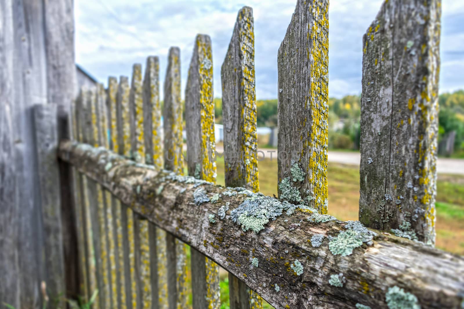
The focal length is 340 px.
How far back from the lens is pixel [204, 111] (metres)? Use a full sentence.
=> The distance from the camera to pixel [204, 111] is 0.839 metres.
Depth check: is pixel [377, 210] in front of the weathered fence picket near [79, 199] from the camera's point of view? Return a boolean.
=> True
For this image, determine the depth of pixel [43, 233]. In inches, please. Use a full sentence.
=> Along the camera's viewing axis, pixel [43, 233] is 61.3 inches out.
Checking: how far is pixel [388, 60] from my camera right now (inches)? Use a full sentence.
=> Pixel [388, 60] is at a depth of 21.7 inches.
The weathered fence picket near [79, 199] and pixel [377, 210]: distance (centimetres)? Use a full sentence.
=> Pixel [377, 210] lies at a distance from the weathered fence picket near [79, 199] of about 138.7 centimetres.
